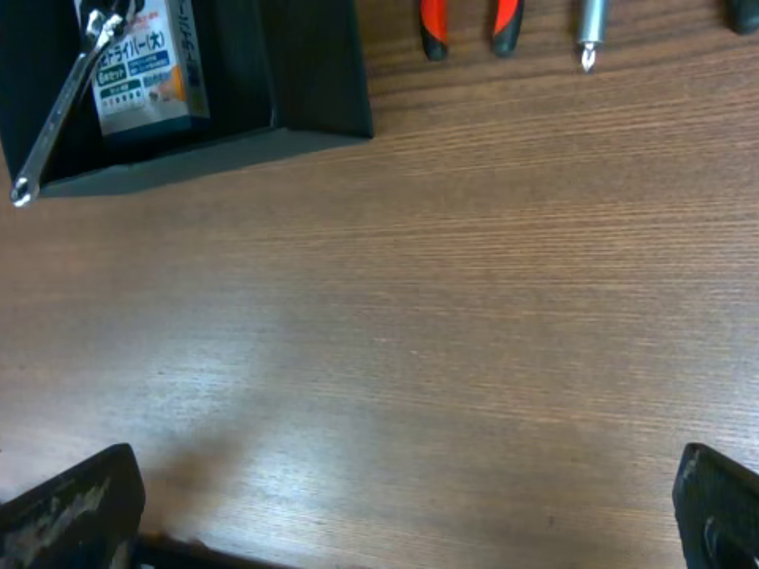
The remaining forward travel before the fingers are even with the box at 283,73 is 0.166 m.
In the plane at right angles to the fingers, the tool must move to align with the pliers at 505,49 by 0.043 m right and 0.071 m up.
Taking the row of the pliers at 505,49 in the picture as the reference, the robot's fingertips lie below it.
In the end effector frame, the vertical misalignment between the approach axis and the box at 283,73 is 0.062 m up.
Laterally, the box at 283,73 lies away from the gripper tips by 0.057 m left.
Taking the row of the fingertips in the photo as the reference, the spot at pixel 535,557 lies below it.
